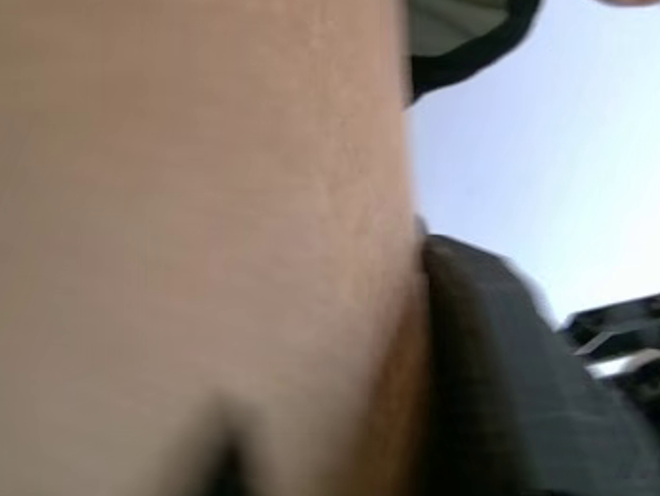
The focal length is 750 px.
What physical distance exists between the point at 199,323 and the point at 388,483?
0.080 feet

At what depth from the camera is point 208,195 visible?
0.068m

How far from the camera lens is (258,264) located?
0.225 feet

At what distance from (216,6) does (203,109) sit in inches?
0.41

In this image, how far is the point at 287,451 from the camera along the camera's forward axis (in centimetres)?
6.7

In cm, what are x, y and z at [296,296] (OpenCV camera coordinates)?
(-0.3, 0.4, 6.9)

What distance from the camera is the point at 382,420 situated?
7.4 cm

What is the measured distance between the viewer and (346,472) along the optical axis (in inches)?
2.77

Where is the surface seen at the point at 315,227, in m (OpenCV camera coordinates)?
(-0.001, -0.002, 0.073)

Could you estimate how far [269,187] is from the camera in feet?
0.233

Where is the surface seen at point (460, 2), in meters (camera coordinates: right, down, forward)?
(0.167, -0.314, 0.956)

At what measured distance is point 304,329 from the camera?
6.9 cm

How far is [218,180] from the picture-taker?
6.9 cm

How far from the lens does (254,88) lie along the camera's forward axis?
0.238 ft
